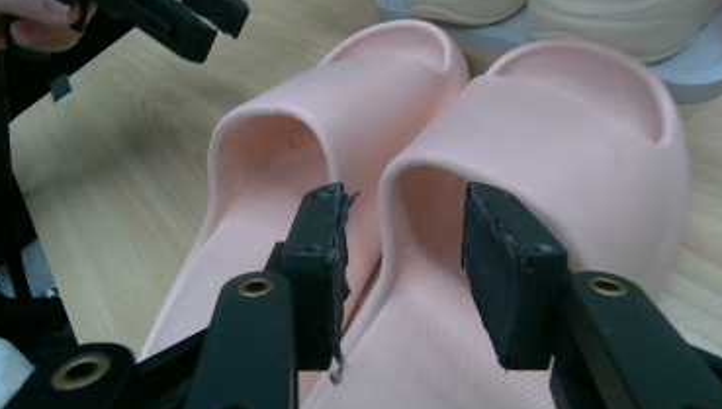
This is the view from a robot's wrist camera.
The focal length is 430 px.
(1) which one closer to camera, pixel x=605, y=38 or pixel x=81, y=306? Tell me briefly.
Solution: The nearer one is pixel x=605, y=38.
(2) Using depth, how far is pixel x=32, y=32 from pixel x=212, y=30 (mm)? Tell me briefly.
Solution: They're about 104 mm apart.
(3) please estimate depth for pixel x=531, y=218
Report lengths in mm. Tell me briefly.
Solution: 85 mm.
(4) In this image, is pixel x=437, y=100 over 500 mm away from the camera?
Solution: nope
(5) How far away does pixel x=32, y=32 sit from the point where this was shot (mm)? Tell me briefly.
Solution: 237 mm, roughly.
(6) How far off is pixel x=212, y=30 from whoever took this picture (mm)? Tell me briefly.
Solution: It's roughly 226 mm from the lens.
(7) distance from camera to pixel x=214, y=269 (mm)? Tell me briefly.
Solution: Its depth is about 234 mm.
